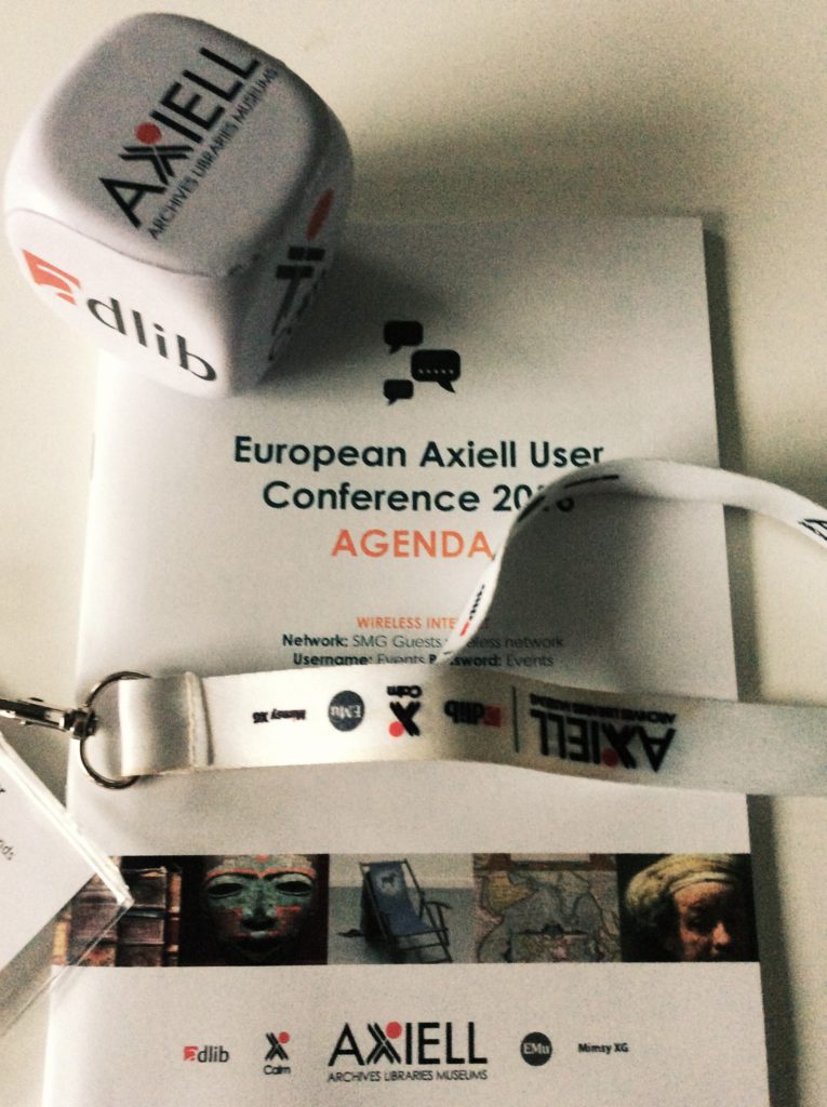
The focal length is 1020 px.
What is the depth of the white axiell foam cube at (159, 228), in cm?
21.9
